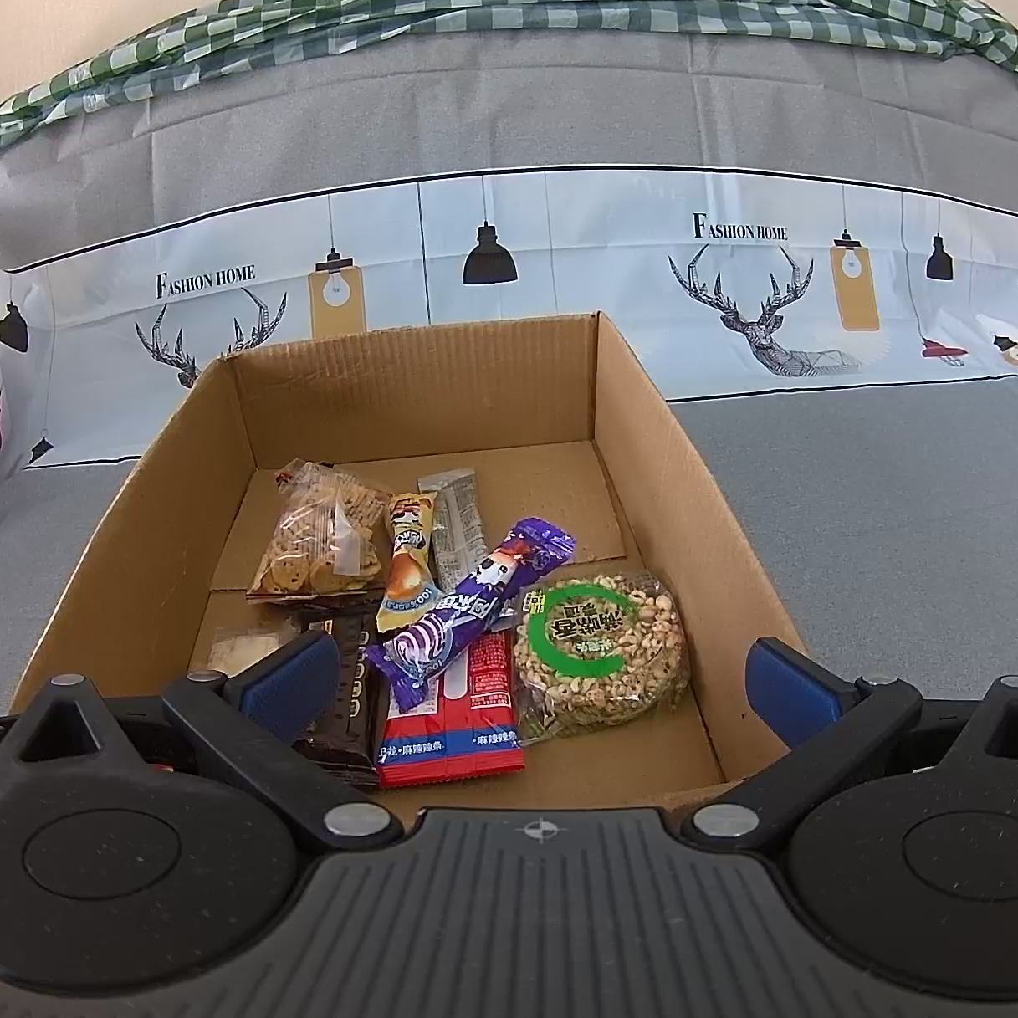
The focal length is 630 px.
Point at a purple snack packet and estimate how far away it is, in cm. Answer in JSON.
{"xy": [532, 548], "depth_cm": 31.1}
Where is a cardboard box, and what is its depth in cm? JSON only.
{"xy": [550, 408], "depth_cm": 45.6}
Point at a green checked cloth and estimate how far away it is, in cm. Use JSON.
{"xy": [341, 7], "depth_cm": 50.4}
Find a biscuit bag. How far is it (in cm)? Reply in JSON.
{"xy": [319, 551], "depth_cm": 32.2}
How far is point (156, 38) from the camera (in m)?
0.458
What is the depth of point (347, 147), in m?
0.575
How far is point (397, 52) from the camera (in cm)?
54.4
